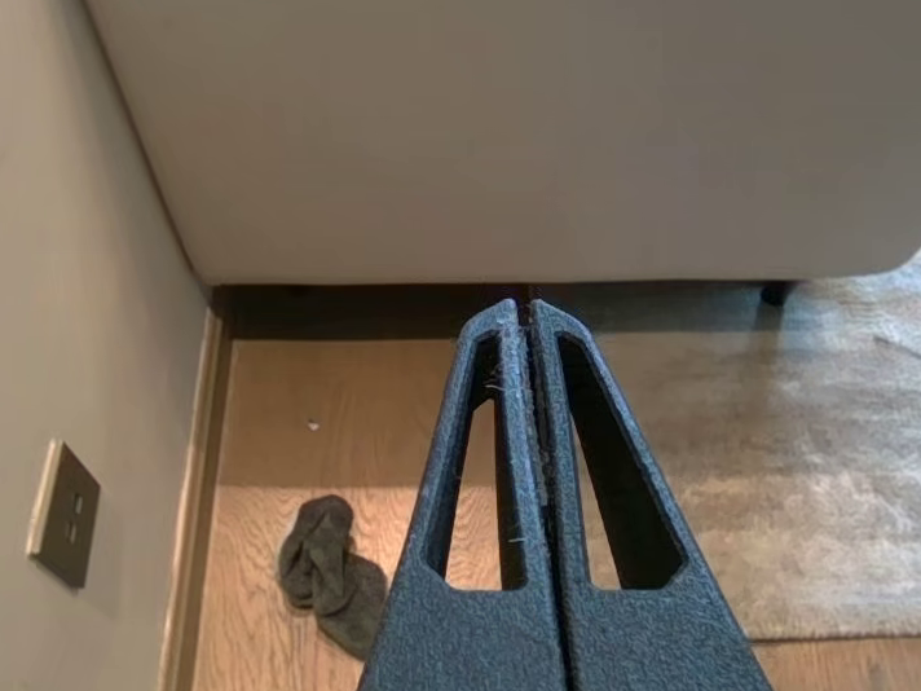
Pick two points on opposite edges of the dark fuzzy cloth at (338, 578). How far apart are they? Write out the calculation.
Real span ≈ 10.1 cm
Opposite edges: (291, 602), (372, 562)
Span in the image = √((372 − 291)² + (602 − 562)²) = 90 px
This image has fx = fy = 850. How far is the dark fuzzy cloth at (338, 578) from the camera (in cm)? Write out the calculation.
Depth = focal length × real span ÷ span in the image = 850 × 10.1 ÷ 90 = 95.4 cm
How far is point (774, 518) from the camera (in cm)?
100.8
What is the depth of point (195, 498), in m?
0.954
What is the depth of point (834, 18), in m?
0.685
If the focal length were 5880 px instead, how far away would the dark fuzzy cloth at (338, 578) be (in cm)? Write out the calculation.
Depth = focal length × real span ÷ span in the image = 5880 × 10.1 ÷ 90 = 659.9 cm
